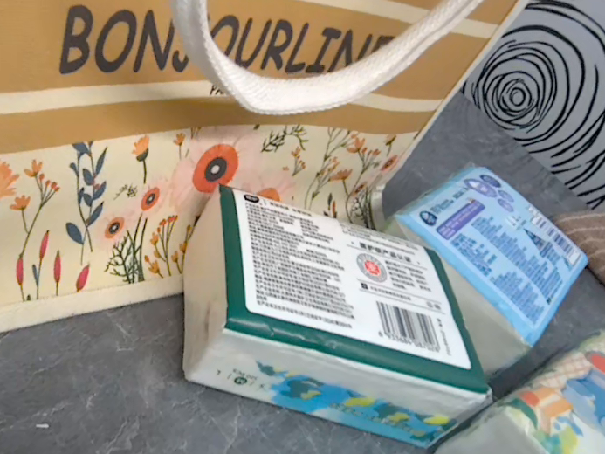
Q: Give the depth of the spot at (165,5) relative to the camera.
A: 24.3 centimeters
